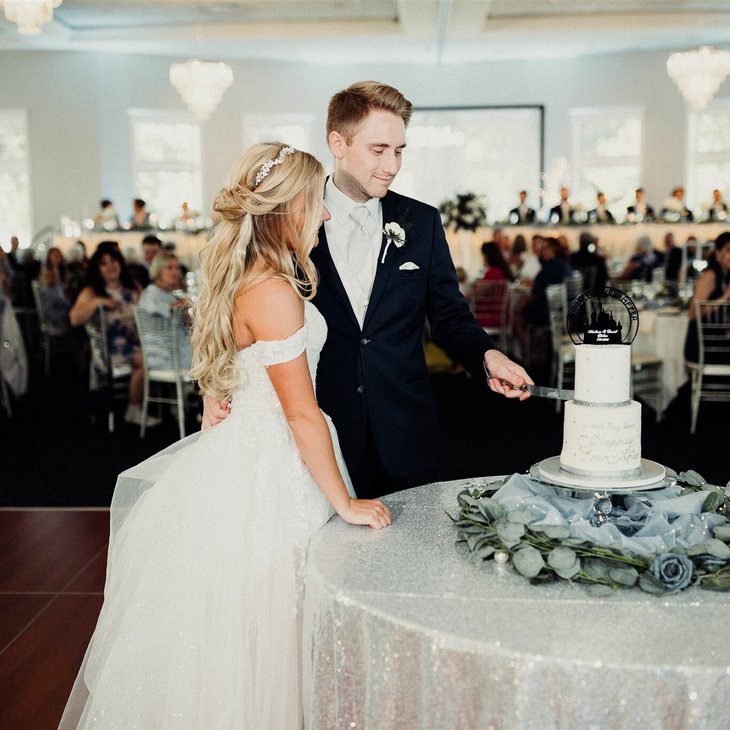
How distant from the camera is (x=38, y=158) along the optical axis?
13.8m

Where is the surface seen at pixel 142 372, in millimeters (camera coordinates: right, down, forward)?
(-1656, 56, 6379)

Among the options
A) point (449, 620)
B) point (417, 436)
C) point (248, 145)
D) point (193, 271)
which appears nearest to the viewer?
point (449, 620)

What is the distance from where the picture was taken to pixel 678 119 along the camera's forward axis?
1456 cm

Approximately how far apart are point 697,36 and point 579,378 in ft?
44.7

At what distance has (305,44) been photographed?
43.5 feet

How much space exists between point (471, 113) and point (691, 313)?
10.3m

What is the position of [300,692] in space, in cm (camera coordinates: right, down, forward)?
(-13, 65, 171)

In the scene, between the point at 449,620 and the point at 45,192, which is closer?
the point at 449,620

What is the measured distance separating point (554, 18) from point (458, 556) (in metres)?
12.5

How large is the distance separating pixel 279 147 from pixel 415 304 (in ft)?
2.10

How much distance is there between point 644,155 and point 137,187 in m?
8.77

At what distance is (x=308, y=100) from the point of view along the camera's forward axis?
49.1 feet

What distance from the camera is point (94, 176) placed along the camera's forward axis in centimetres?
1383

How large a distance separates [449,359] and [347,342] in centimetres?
608

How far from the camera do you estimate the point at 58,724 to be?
2.44m

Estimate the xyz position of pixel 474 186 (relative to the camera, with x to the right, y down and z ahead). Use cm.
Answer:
(202, -329, 1583)

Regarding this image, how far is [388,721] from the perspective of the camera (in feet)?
4.23

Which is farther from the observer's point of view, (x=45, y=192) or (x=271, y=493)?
(x=45, y=192)

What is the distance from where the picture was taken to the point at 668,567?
1309 mm

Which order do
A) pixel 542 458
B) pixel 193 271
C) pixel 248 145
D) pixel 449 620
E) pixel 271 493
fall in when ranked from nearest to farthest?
pixel 449 620, pixel 271 493, pixel 542 458, pixel 193 271, pixel 248 145

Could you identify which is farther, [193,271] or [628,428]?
[193,271]

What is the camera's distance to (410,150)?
15836 millimetres
